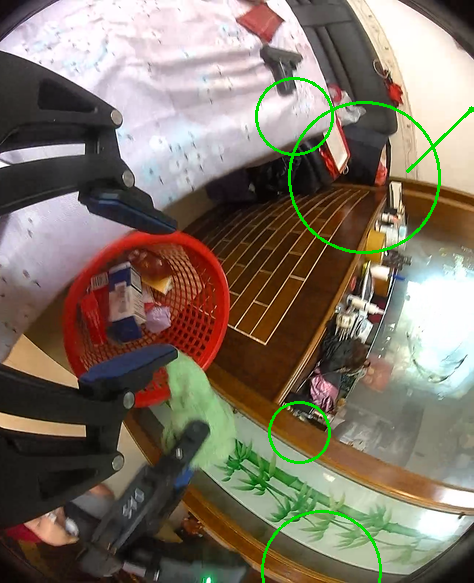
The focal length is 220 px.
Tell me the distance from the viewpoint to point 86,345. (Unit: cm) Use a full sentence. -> As far as I can tell, point 86,345 is 23 centimeters from the camera.
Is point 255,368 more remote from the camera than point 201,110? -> Yes.
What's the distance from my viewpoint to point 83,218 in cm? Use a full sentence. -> The z-distance from the camera to point 83,218 is 17 centimeters.
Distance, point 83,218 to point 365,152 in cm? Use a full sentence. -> Point 83,218 and point 365,152 are 126 centimeters apart.
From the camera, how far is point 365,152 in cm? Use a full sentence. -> The camera sees point 365,152 at a depth of 85 centimeters.
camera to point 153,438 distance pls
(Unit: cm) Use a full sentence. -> The range from the camera to point 153,438 is 44 centimeters.
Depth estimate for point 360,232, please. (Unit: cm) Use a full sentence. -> In this image, the depth of point 360,232 is roughly 62 centimeters.
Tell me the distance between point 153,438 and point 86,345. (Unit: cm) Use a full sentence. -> The segment joining point 153,438 and point 86,345 has a length of 36 centimeters.
